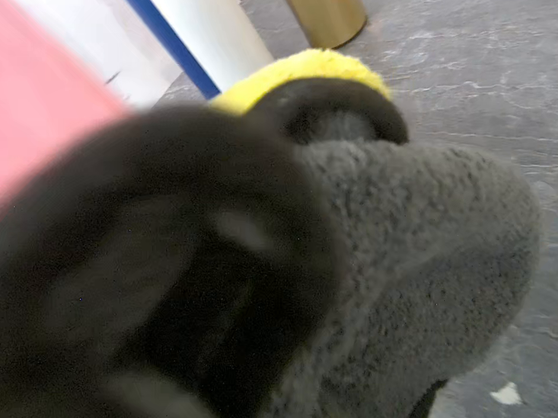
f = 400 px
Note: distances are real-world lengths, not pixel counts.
A straight line from the point at (532,306) to the point at (383,23) would be 11in long.
Depth-wise, of the point at (224,47) and the point at (532,306), the nearer is the point at (532,306).
The z-distance from the camera to the point at (383,23) is 15in.
From the viewpoint of this photo, the point at (493,68) is 12in away.
Looking at the point at (456,37) and the point at (489,137), the camera sits closer to the point at (489,137).
The direct distance between the point at (456,37) and the point at (493,68) works out to 2in.
From the look of it, the point at (541,159) is 10in from the camera.
